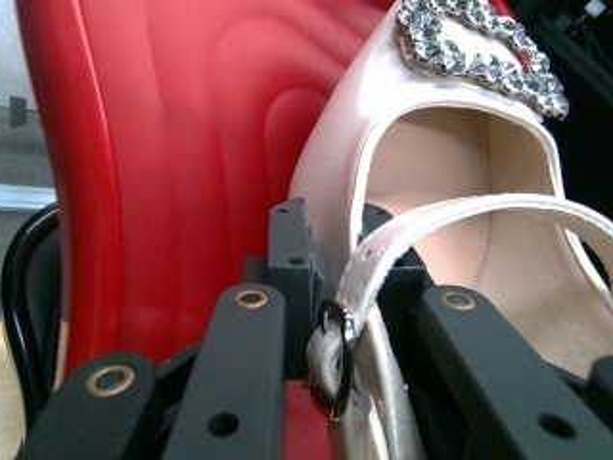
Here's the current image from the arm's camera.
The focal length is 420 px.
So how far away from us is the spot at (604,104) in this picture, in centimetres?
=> Roughly 94.1 centimetres.
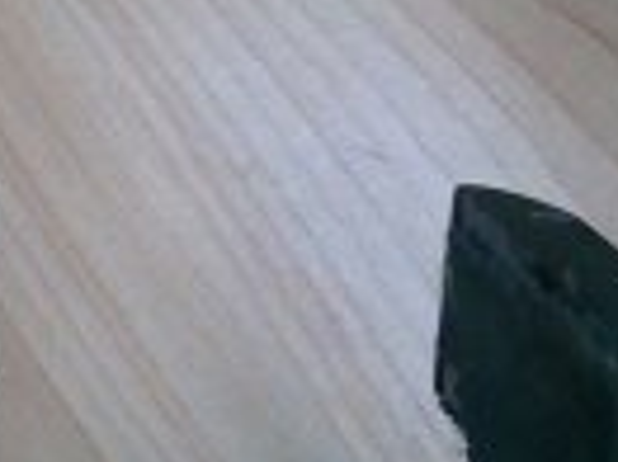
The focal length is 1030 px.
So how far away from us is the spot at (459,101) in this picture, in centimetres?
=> Roughly 19.0 centimetres.
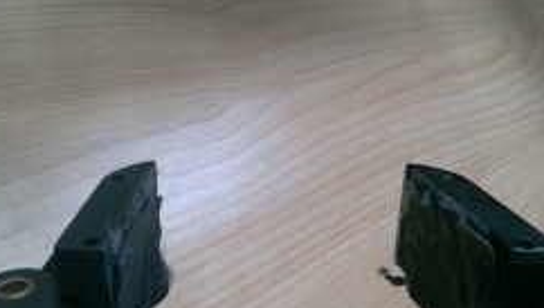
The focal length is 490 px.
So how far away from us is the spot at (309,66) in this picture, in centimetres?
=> Roughly 25.8 centimetres.
